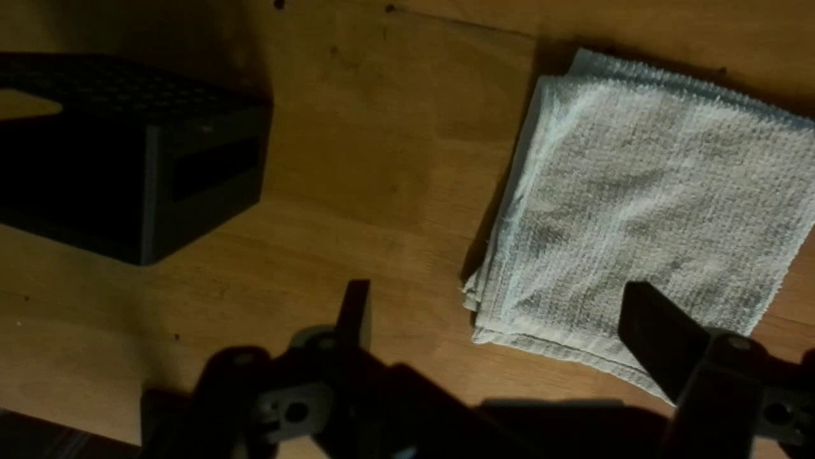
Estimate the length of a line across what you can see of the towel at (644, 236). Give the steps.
True span ≈ 21.5 cm
Endpoints: (598, 368), (700, 81)
Apparent span = √((700 - 598)² + (368 - 81)²) = 305 px
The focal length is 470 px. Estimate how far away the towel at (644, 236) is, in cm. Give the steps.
Distance = focal length · true span / apparent span = 470 · 21.5 / 305 = 33.1 cm
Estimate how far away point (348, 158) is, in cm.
34.7
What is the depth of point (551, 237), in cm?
33.0
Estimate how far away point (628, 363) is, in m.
0.35
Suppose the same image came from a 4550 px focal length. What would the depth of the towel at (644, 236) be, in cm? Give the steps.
Distance = focal length · true span / apparent span = 4550 · 21.5 / 305 = 320.7 cm
